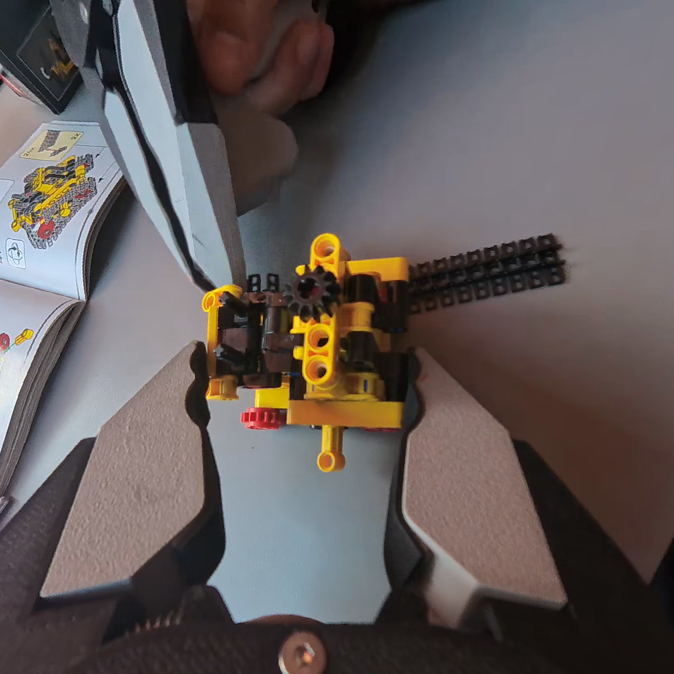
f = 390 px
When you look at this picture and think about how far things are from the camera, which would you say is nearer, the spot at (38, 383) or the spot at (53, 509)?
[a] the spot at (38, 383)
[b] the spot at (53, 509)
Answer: [b]
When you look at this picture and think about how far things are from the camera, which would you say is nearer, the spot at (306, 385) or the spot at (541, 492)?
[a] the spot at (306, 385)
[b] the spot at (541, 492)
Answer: [b]
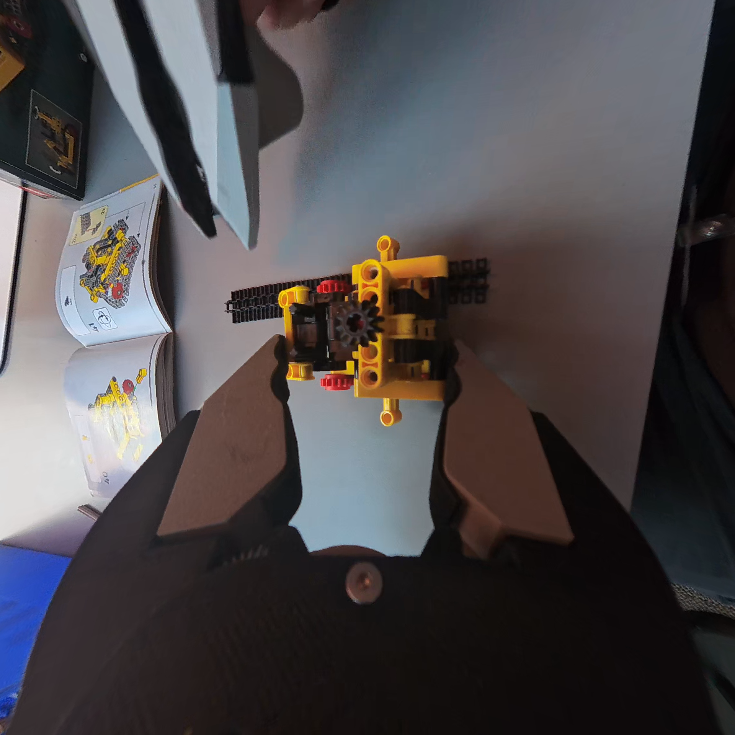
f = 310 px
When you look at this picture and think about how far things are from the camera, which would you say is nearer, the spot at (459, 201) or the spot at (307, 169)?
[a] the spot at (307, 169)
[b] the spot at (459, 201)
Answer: [b]
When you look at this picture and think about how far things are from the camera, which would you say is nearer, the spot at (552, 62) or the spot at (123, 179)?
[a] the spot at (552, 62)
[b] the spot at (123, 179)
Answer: [a]
